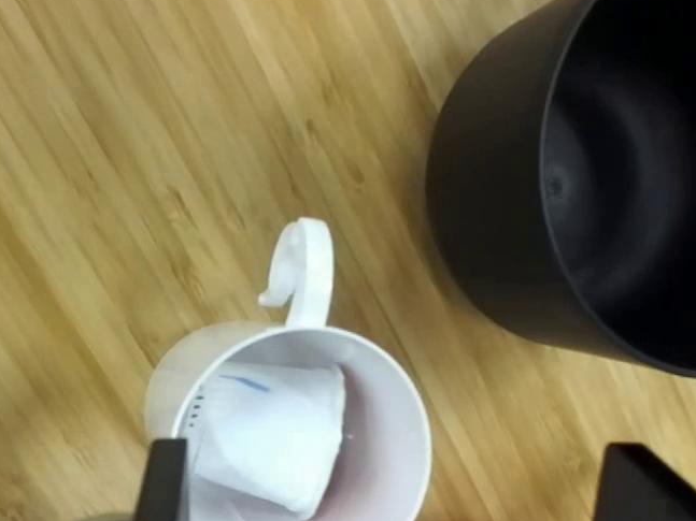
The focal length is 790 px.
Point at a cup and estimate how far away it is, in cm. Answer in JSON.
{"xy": [272, 430], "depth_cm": 23.5}
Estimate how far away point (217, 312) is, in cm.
28.1
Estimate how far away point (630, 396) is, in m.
0.33
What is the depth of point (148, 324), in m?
0.28
